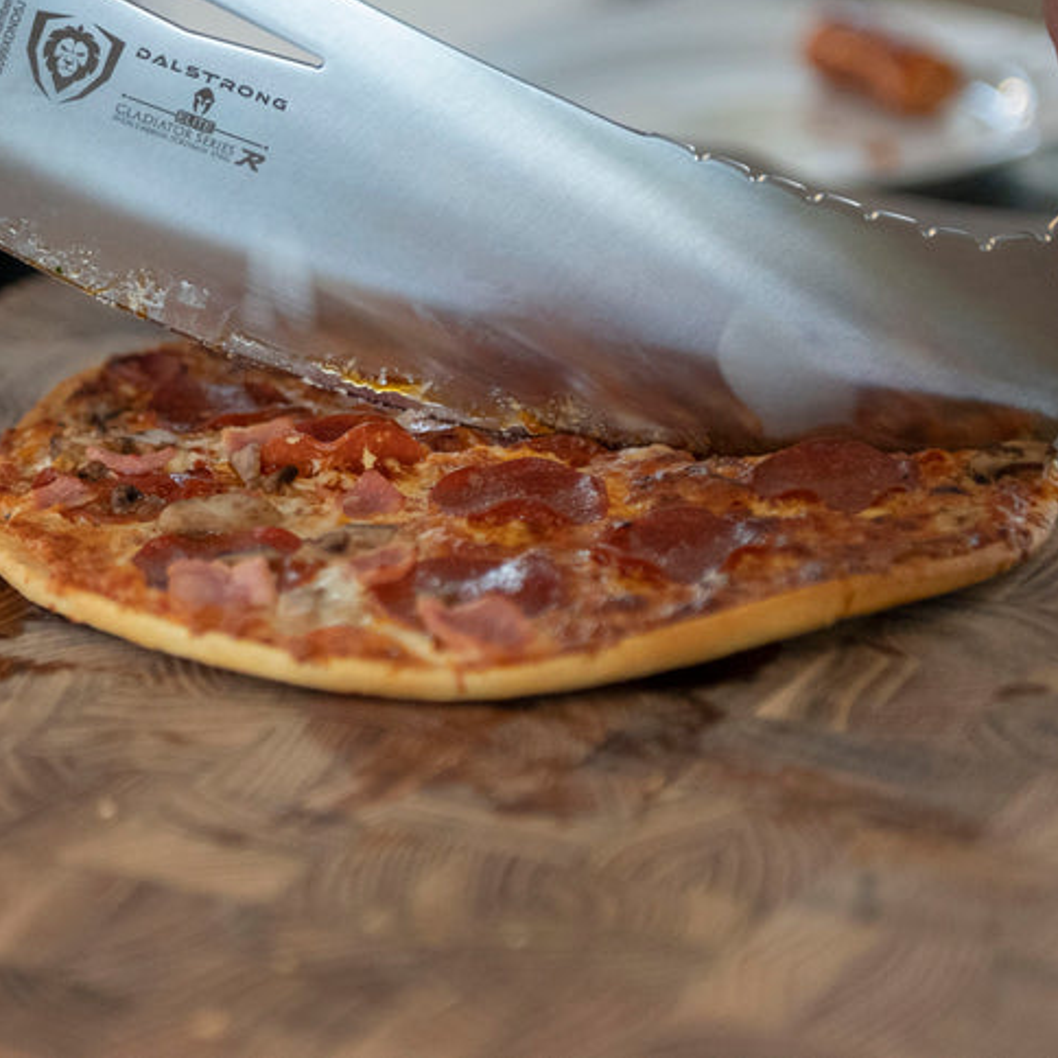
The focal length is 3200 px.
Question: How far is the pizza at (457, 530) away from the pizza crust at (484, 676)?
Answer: around 64 mm

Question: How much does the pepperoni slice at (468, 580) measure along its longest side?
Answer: around 42 mm

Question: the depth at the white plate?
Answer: around 1223 mm

